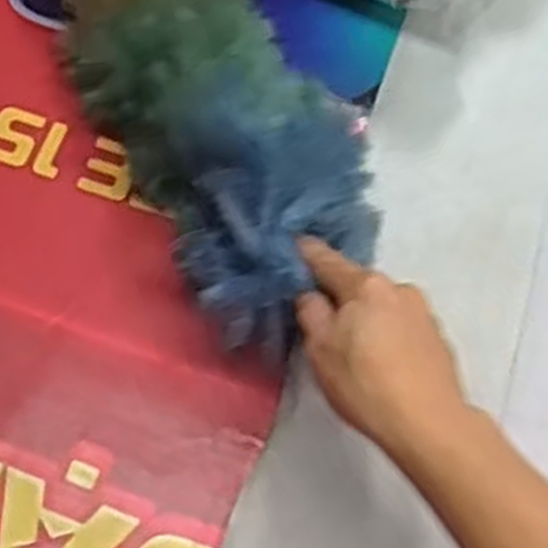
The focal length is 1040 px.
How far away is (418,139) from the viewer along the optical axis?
0.671 meters

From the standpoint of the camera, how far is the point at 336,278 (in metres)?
0.527

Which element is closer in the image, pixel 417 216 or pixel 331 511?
pixel 331 511

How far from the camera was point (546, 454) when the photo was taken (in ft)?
2.019

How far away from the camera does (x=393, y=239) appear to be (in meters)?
0.650

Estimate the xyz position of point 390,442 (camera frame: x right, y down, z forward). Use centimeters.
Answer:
(4.8, 7.0, 46.3)

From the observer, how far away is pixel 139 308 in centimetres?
60.3

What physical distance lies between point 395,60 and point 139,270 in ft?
0.745

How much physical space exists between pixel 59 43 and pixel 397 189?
0.239 m

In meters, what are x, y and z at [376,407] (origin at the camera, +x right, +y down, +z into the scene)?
(0.044, 0.057, 0.472)

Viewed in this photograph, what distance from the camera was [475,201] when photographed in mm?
658

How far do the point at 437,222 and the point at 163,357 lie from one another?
0.188 meters

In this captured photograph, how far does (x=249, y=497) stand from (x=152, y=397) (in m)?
0.075

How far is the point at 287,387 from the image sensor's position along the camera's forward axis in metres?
0.594

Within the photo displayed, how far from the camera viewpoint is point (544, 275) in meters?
0.642

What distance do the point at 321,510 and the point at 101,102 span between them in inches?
10.71

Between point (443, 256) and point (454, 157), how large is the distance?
0.068 meters

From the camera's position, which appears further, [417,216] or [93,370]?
[417,216]

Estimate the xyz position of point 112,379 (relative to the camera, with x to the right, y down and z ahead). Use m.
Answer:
(-0.091, 0.059, 0.591)

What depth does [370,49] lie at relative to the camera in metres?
0.687
